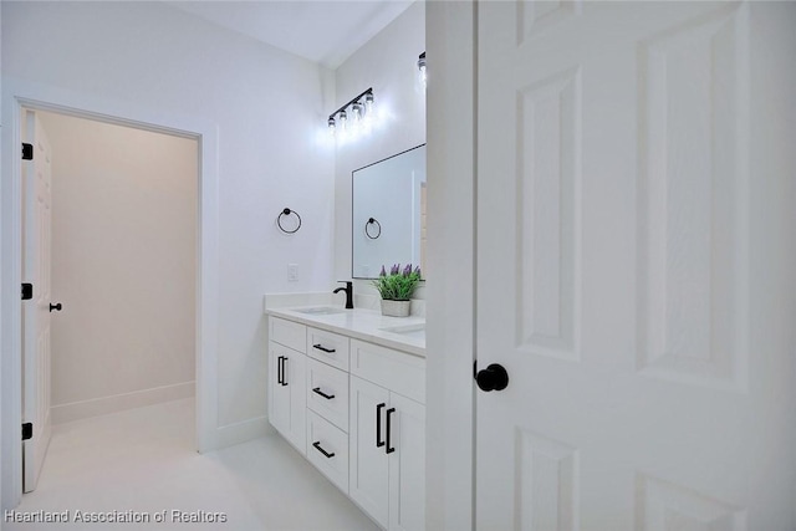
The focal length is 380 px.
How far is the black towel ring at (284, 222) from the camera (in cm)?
258.2
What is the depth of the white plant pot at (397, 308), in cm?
210.9
